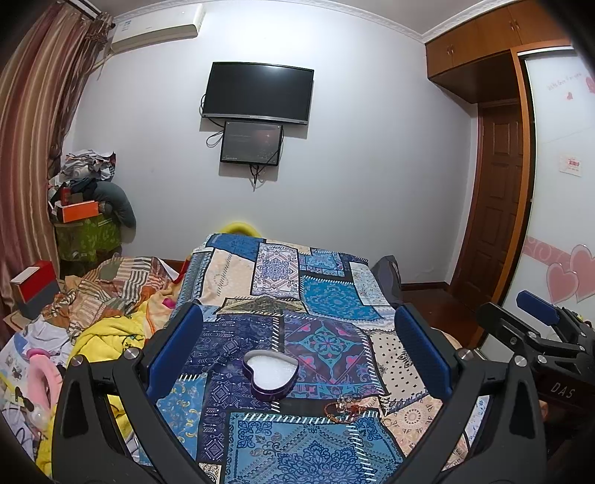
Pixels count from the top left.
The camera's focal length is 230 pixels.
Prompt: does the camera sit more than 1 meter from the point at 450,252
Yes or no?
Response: Yes

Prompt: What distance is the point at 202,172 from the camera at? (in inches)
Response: Approx. 57.6 inches

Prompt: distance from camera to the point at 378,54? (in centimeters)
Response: Approx. 134.8 centimeters

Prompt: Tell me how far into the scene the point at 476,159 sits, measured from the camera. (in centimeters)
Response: Approx. 164.2 centimeters

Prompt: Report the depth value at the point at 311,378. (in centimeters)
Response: Approx. 36.9 centimeters

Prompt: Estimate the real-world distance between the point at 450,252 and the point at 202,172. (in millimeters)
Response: Approx. 2400 millimeters

